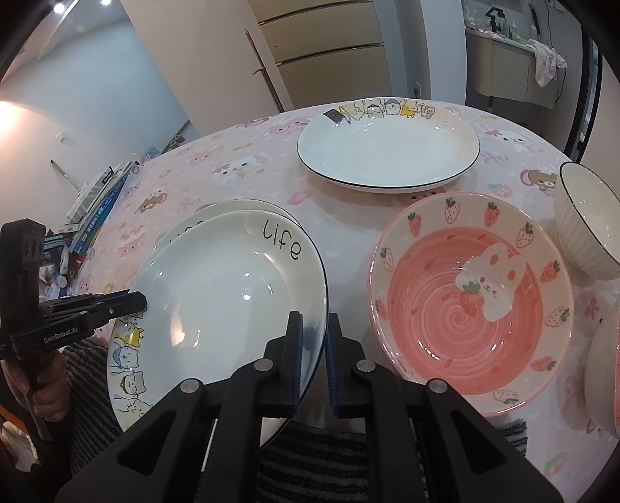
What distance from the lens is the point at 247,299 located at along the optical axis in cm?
17.6

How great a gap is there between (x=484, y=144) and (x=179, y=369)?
16.25 inches

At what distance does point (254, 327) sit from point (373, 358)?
0.09 metres

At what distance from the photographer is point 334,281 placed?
179 millimetres

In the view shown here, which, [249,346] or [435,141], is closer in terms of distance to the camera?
[249,346]

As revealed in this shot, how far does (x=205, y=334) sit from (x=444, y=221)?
193 millimetres

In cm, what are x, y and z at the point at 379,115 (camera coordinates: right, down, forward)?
(9.8, -19.9, 27.6)

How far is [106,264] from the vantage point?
1.007ft

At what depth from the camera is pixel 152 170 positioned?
45.0cm

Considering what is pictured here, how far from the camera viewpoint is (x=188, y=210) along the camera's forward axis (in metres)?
0.29

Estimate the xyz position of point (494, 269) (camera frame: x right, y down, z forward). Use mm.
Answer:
(128, 8, 127)

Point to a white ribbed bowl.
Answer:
[589, 228]

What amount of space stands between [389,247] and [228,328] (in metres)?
0.13

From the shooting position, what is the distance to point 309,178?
9.92 inches

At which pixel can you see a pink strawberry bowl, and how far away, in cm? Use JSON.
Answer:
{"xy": [469, 301], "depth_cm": 13.1}

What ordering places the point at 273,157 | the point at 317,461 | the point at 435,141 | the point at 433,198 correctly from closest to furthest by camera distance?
the point at 317,461, the point at 433,198, the point at 435,141, the point at 273,157

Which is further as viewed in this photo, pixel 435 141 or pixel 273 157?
pixel 273 157

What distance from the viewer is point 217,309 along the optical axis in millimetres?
181

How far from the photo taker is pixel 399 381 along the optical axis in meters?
0.07
